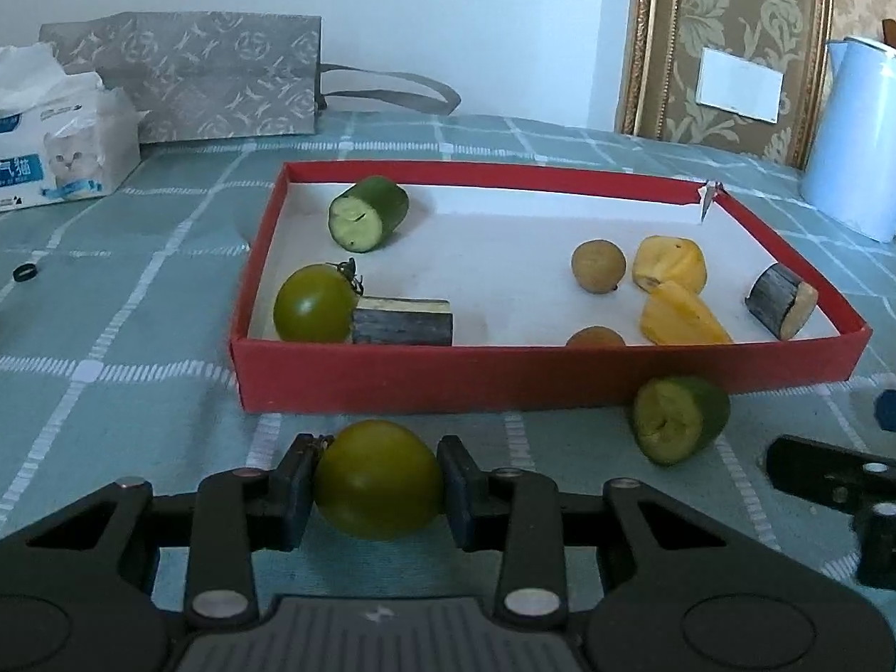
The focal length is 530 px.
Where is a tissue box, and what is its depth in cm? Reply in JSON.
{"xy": [64, 149], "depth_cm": 33.5}
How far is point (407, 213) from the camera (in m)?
0.306
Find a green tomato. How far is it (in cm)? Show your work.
Location: (380, 486)
Edges: (378, 419), (378, 539)
Size in the image = 539 - 419 = 120 px
Actual size ≈ 3.1 cm
Distance = focal length × actual size / size in the image = 530 × 3.1 / 120 = 13.7 cm
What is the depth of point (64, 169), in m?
0.344
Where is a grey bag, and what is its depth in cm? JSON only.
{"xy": [203, 75], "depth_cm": 44.2}
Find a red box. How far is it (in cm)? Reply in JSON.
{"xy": [281, 377], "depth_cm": 17.9}
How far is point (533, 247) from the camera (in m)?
0.304
